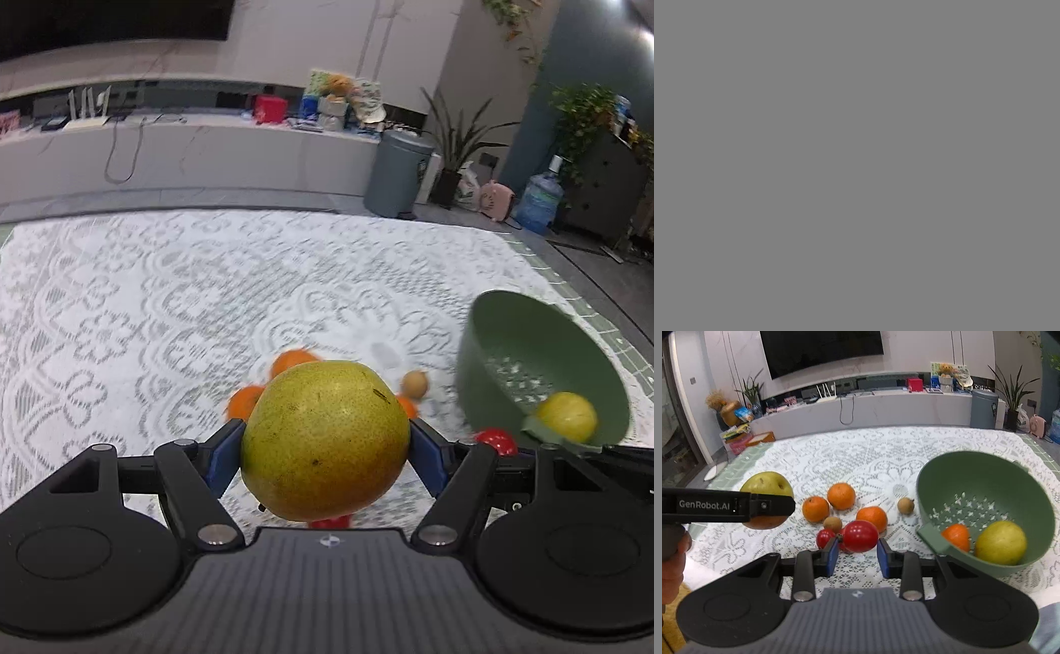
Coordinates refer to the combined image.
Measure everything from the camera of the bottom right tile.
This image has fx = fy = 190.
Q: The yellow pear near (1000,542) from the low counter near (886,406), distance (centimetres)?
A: They're about 163 centimetres apart.
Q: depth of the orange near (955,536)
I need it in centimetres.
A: 19 centimetres from the camera.
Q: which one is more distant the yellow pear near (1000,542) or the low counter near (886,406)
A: That would be the low counter.
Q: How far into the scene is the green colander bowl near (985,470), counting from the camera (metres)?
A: The depth is 0.25 metres.
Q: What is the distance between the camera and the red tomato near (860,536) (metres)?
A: It's roughly 0.14 metres from the lens.
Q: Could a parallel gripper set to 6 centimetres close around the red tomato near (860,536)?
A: Yep
